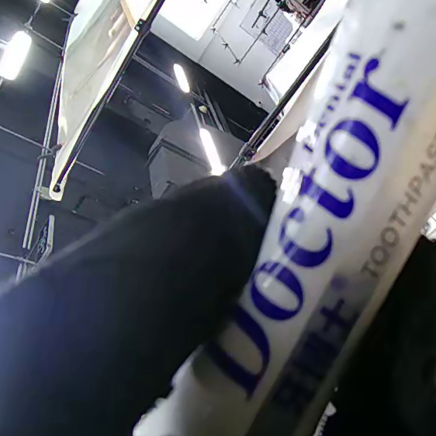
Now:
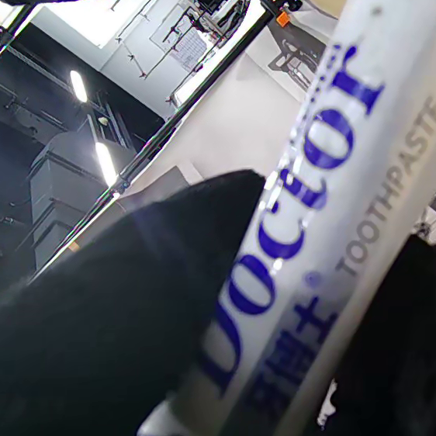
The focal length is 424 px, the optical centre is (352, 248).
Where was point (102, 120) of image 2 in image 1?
[202, 108]
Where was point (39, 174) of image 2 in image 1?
[155, 160]
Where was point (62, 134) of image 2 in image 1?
[171, 123]
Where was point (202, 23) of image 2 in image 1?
[288, 4]
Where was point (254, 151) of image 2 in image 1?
hidden
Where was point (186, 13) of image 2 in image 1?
out of view
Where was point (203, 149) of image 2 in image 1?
hidden
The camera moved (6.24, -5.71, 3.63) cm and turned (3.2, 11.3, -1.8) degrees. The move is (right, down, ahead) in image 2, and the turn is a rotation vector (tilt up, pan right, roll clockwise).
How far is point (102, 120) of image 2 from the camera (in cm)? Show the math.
Same point in image 1: (202, 108)
Lens distortion: small
Corrected for the turn = (202, 108) rotated by (-3.2, -11.3, 1.8) degrees = (108, 116)
Parallax in x = 108 − 102 = 6 px, too small to triangulate
Depth by eye ≈ 462.5 cm
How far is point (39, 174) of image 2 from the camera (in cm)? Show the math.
Same point in image 1: (155, 160)
Lens distortion: small
Corrected for the turn = (155, 160) rotated by (-3.2, -11.3, 1.8) degrees = (48, 167)
Parallax in x = 48 − 39 = 9 px, too small to triangulate
Depth by eye ≈ 388.5 cm
